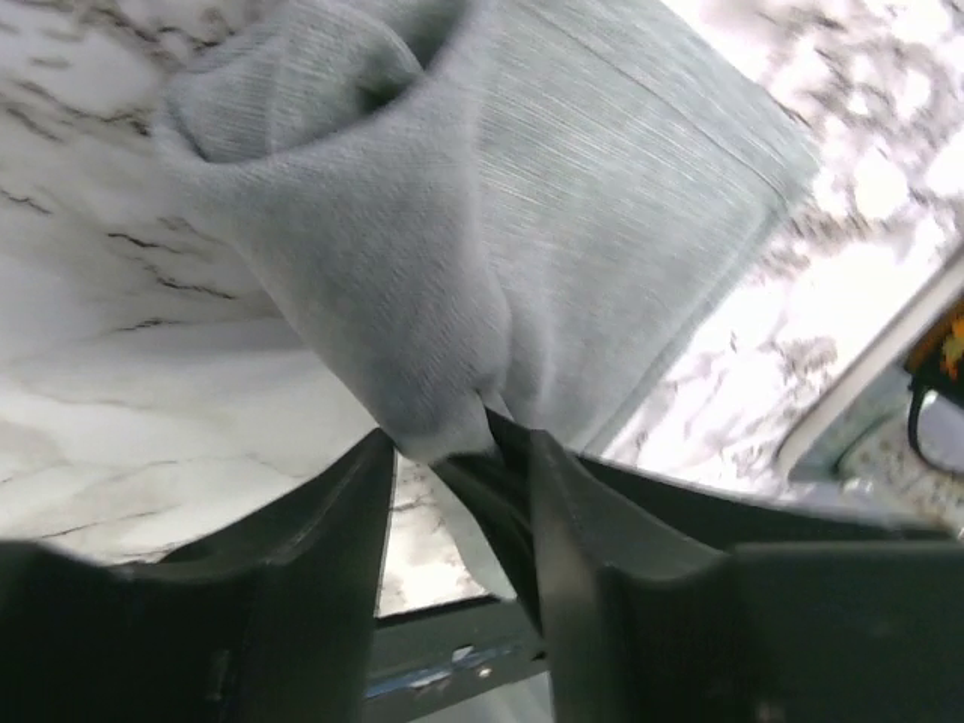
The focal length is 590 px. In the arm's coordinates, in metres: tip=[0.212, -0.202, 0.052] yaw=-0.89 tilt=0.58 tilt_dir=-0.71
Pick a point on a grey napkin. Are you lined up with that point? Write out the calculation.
Grey napkin: pixel (497, 202)
Going straight down, the gripper lands at: (458, 439)
Offset right in the picture ≈ 0.037 m
Offset up in the picture ≈ 0.037 m
Picture right, in the arm's axes = (cos(yaw), sin(yaw)) = (cos(-0.89), sin(-0.89)) = (0.629, -0.777)
Picture up, in the arm's axes = (-sin(yaw), cos(yaw)) = (0.777, 0.629)
Move = offset right * picture right + offset up * picture up = 0.037 * (0.629, -0.777) + 0.037 * (0.777, 0.629) = (0.052, -0.005) m
New position = tip + move = (0.212, -0.202) + (0.052, -0.005) = (0.264, -0.207) m
Length of the move = sqrt(0.052^2 + (-0.005)^2) = 0.052 m
Lined up (within 0.02 m)? 0.052 >= 0.02, so no
